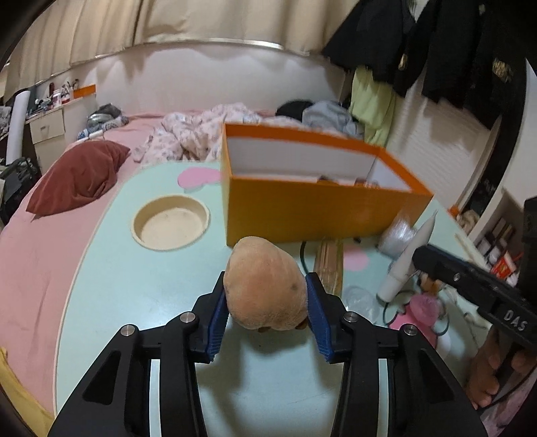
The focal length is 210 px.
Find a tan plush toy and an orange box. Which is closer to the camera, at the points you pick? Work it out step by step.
Tan plush toy: at (263, 279), depth ≈ 9.6 cm
Orange box: at (275, 198), depth ≈ 14.9 cm
Compare the depths: 9.6 < 14.9
Answer: tan plush toy
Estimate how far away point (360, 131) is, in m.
1.076
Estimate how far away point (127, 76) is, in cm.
90.2
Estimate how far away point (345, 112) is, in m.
1.136
